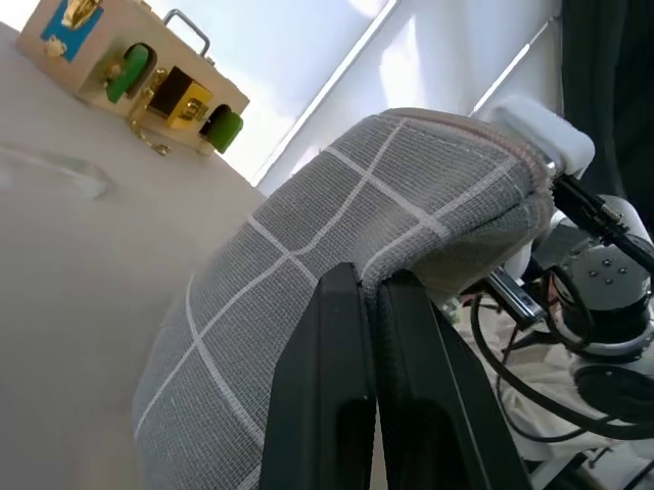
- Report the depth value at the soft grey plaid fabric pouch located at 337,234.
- 4.6in
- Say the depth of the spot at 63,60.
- 18.2in
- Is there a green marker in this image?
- No
